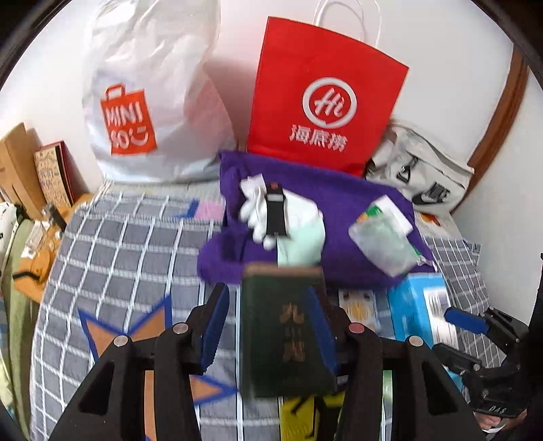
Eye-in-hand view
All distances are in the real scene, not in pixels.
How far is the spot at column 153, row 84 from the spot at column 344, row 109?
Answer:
0.267 metres.
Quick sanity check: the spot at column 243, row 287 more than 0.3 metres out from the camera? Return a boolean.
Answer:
False
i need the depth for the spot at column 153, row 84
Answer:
0.155 metres.
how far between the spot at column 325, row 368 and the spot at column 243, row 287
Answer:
0.101 metres.
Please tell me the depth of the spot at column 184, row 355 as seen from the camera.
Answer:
0.064 metres.
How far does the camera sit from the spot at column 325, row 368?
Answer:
0.140 metres.
